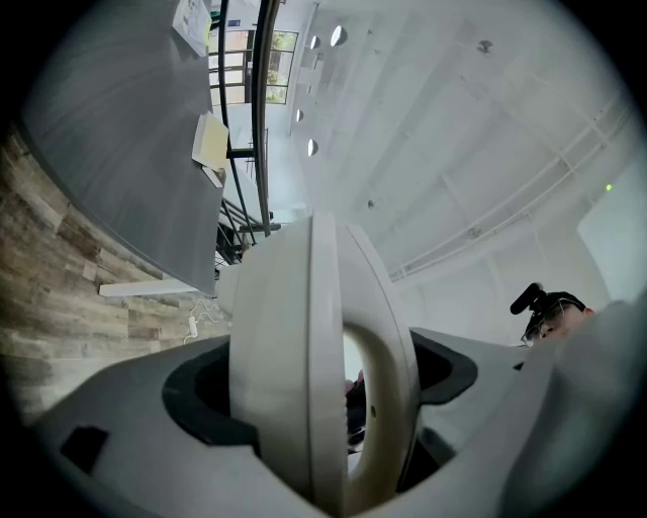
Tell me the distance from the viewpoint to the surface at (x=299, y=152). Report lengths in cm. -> About 580.0 cm.
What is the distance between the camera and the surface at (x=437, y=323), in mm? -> It's roughly 2290 mm from the lens.
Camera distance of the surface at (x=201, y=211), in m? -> About 0.564 m from the camera.
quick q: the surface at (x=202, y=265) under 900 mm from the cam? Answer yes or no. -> yes
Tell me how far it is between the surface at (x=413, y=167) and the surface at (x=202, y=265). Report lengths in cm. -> approx 355.1 cm
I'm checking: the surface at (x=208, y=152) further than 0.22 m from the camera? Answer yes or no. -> yes
